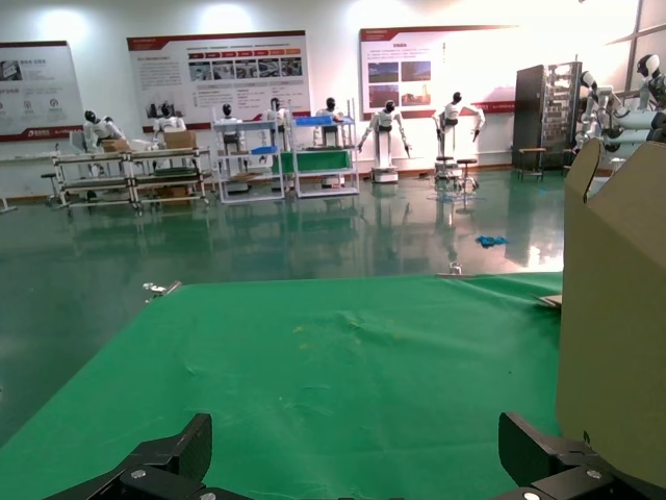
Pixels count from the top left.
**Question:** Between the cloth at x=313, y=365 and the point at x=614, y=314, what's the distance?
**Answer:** The 3D distance between the cloth at x=313, y=365 and the point at x=614, y=314 comes to 0.4 m.

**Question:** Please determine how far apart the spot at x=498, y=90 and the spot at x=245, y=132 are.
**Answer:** Measured point to point, the spot at x=498, y=90 and the spot at x=245, y=132 are 3.8 m apart.

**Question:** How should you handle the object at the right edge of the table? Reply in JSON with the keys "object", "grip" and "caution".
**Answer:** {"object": "cardboard box", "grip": "pinch an upper edge or side wall gently", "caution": "avoid squeezing hard, as cardboard can crush or tear"}

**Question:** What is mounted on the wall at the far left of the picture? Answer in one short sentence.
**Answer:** It is a white poster board with a red strip along its bottom.

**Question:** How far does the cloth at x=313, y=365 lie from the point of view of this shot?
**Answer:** The cloth at x=313, y=365 is at a depth of 0.6 m.

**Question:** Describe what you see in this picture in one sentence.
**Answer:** A green-covered work surface with a cardboard box on the right stands in a large room with a shiny green floor, where white and black humanoid robots, racks and wall posters line the far side.

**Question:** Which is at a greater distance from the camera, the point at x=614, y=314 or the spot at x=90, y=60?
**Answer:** Of the point at x=614, y=314 and the spot at x=90, y=60, the one sitting further away is the spot at x=90, y=60.

